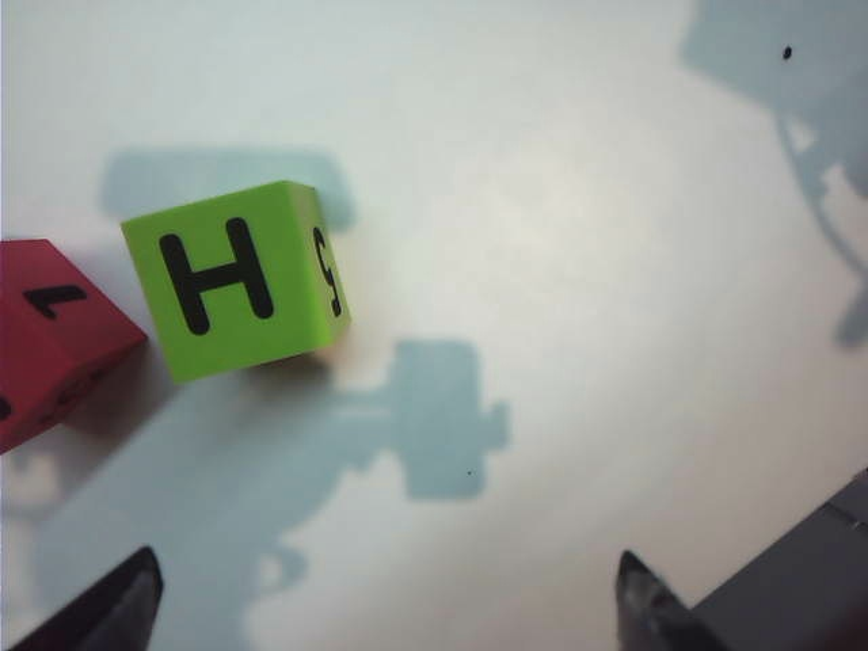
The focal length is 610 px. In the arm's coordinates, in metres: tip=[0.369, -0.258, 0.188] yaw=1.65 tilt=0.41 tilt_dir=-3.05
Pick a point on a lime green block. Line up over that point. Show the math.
Lime green block: at (236, 267)
Going straight down, the gripper lands at: (423, 386)
Offset right in the picture ≈ -0.054 m
Offset up in the picture ≈ 0.045 m
Picture right, in the arm's axes = (cos(yaw), sin(yaw)) = (cos(1.65), sin(1.65)) = (-0.079, 0.997)
Picture up, in the arm's axes = (-sin(yaw), cos(yaw)) = (-0.997, -0.079)
Move = offset right · picture right + offset up · picture up = -0.054 · (-0.079, 0.997) + 0.045 · (-0.997, -0.079) = (-0.041, -0.057) m
New position = tip + move = (0.369, -0.258) + (-0.041, -0.057) = (0.328, -0.315) m
Distance to move = √((-0.041)² + (-0.057)²) = 0.070 m
Lined up to begin with (within 0.02 m)? 0.070 ≥ 0.02, so no
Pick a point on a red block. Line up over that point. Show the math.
Red block: at (64, 332)
Going straight down, the gripper lands at: (423, 386)
Offset right in the picture ≈ -0.110 m
Offset up in the picture ≈ 0.024 m
Picture right, in the arm's axes = (cos(yaw), sin(yaw)) = (cos(1.65), sin(1.65)) = (-0.079, 0.997)
Picture up, in the arm's axes = (-sin(yaw), cos(yaw)) = (-0.997, -0.079)
Move = offset right · picture right + offset up · picture up = -0.110 · (-0.079, 0.997) + 0.024 · (-0.997, -0.079) = (-0.015, -0.112) m
New position = tip + move = (0.369, -0.258) + (-0.015, -0.112) = (0.354, -0.370) m
Distance to move = √((-0.015)² + (-0.112)²) = 0.113 m
Lined up to begin with (within 0.02 m)? 0.113 ≥ 0.02, so no
